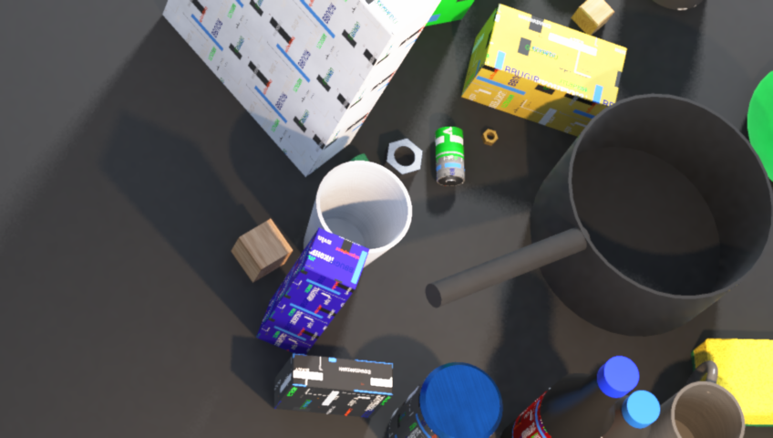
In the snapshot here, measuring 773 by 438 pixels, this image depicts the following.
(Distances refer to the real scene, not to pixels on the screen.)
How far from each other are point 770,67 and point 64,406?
2.624ft

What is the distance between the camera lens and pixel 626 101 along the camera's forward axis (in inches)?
80.68

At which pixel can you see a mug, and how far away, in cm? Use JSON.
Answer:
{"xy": [700, 410], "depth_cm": 203.0}

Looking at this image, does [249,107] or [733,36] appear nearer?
[249,107]

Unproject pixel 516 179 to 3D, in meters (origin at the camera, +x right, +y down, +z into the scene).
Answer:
(0.123, -0.038, 2.121)

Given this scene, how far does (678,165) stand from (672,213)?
4.9 centimetres

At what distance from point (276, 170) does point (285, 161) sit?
1.2cm

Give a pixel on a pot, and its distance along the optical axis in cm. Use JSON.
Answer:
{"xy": [643, 217], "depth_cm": 213.7}

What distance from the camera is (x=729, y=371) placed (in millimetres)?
2062

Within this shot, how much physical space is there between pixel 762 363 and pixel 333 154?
442mm

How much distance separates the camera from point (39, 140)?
2.005 metres

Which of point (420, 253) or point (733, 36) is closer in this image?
point (420, 253)

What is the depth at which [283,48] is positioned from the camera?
6.381ft

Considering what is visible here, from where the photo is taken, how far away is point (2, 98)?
2.011 meters

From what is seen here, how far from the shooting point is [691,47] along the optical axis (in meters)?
2.228

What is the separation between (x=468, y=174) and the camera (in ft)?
6.918

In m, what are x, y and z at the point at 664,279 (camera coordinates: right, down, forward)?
(0.263, 0.057, 2.119)

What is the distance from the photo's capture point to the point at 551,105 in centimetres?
211.2

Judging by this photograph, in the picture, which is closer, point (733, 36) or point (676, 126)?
point (676, 126)
